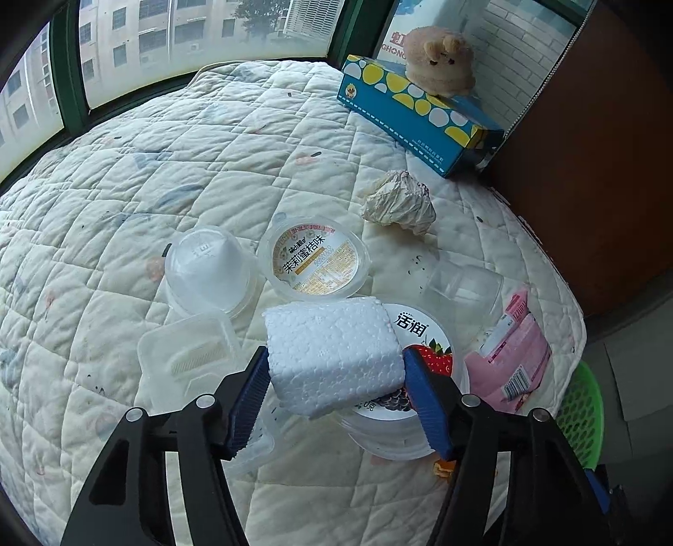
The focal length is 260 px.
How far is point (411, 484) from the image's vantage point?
0.135 m

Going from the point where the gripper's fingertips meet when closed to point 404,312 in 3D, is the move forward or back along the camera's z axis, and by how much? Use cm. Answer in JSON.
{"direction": "forward", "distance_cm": 2.9}

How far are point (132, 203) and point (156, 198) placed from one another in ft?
0.094

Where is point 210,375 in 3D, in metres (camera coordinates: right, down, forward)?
(-0.079, 0.057, 0.143)

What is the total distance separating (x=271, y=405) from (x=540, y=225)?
41.6 cm

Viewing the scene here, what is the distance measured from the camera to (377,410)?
122mm

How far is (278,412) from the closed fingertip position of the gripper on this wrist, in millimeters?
57

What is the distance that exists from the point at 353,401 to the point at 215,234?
0.512 ft

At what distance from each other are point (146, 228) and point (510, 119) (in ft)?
3.721

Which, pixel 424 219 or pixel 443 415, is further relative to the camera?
pixel 424 219

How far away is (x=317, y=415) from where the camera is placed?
11.1cm

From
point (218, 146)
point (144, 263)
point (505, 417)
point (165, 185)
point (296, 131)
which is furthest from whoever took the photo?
point (296, 131)

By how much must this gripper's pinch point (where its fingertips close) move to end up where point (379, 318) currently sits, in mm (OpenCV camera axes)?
(23, -18, 0)

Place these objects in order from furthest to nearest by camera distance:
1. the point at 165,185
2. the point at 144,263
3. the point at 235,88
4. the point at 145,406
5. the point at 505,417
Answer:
the point at 235,88, the point at 165,185, the point at 144,263, the point at 145,406, the point at 505,417

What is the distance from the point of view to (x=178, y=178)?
0.209 meters

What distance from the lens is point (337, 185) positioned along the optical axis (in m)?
0.245

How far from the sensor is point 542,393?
188 mm

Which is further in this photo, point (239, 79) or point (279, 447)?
point (239, 79)

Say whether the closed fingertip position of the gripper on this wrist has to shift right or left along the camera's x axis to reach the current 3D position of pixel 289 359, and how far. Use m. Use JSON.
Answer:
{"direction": "left", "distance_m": 0.021}

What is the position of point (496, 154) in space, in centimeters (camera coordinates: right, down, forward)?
(24.3, -19.9, 30.0)

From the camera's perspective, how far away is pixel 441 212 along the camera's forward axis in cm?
26.4

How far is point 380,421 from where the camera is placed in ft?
0.388

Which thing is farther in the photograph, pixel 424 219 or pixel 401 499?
pixel 424 219

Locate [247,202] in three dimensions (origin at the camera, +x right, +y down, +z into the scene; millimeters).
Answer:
(-77, -73, 211)

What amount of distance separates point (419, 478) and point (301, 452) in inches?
3.40

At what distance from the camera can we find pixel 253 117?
0.281 meters

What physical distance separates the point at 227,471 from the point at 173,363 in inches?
3.05
